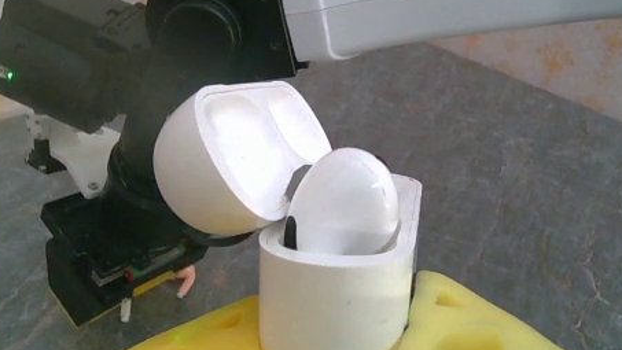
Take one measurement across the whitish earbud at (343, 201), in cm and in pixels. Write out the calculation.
Real size ≈ 1.4 cm
Endpoints: (293, 197), (397, 206)
Size in pixels = √((397 − 293)² + (206 − 197)²) = 104 px
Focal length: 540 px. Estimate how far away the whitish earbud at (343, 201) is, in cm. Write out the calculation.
Distance from the camera = focal length × real size / size in pixels = 540 × 1.4 / 104 = 7.3 cm
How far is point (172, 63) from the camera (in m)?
0.24
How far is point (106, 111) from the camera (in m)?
0.28
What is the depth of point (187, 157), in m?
0.07
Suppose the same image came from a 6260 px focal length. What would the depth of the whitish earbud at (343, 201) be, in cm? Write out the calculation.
Distance from the camera = focal length × real size / size in pixels = 6260 × 1.4 / 104 = 84.3 cm
